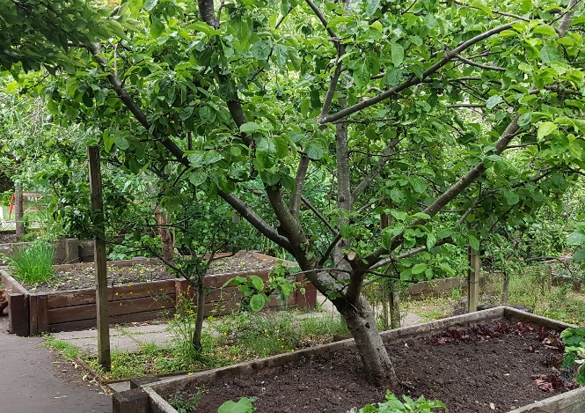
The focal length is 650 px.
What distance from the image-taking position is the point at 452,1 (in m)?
3.16

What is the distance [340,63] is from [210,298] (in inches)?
196

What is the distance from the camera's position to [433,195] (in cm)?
462

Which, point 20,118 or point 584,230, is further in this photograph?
point 20,118

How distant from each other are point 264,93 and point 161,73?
1058mm

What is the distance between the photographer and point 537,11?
331cm

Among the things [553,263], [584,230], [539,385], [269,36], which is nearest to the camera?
[584,230]

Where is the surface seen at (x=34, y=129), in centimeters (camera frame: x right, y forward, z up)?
(-351, 911, 105)

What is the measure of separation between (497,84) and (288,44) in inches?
56.8

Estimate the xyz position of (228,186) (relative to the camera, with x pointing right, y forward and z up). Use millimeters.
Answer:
(-301, 3097, 96)

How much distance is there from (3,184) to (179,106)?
952cm

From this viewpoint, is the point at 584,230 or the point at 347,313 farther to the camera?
the point at 347,313

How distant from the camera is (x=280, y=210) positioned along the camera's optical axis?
390cm

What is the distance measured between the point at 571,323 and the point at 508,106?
3.47 metres

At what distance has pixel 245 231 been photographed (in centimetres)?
580

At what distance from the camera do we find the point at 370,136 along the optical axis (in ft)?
15.1

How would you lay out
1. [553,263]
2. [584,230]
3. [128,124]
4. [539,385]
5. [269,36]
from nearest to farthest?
[584,230]
[269,36]
[128,124]
[539,385]
[553,263]

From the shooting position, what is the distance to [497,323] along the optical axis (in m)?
6.14

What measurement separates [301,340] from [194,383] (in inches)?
83.6

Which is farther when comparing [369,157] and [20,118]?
[20,118]

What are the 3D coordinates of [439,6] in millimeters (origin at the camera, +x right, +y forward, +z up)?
(825, 3576, 1121)

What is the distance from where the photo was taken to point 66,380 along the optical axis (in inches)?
226

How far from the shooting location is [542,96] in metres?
2.83
